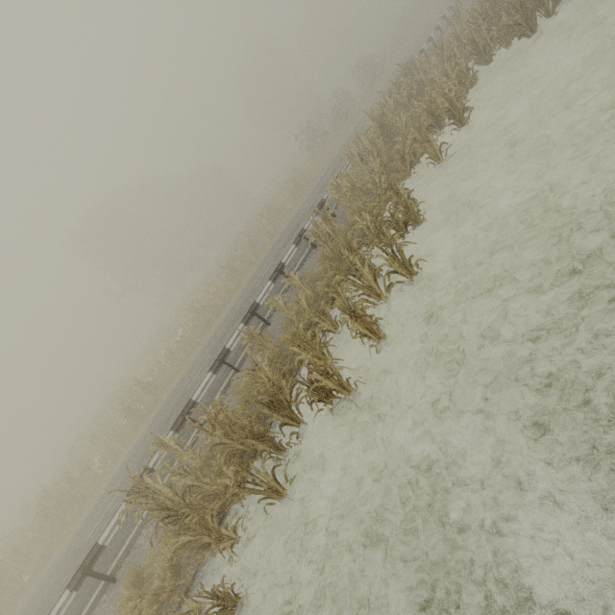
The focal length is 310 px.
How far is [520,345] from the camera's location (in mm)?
4707

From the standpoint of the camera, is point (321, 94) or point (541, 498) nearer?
point (541, 498)

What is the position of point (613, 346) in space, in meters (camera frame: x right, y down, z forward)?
(3.80, 0.48, 3.82)

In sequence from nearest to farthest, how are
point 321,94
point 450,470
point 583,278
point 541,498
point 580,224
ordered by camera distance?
point 541,498, point 450,470, point 583,278, point 580,224, point 321,94

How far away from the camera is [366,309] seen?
859 centimetres

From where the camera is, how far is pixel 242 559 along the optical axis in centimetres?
610

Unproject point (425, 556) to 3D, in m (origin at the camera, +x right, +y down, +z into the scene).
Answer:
(1.50, 3.17, 3.91)

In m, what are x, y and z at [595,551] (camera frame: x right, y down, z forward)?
(2.73, 2.31, 2.92)

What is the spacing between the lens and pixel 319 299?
9547 mm

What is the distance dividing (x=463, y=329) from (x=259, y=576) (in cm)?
589

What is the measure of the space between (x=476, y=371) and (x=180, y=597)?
275 inches

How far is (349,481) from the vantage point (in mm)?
5473

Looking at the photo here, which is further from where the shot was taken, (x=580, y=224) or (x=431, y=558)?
(x=580, y=224)

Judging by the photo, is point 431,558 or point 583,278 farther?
point 583,278

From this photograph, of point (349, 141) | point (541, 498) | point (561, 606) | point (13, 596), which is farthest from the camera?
point (349, 141)

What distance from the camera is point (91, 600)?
7883 mm

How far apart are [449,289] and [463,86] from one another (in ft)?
33.6

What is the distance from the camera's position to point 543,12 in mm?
11406

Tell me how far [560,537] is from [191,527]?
18.8 ft
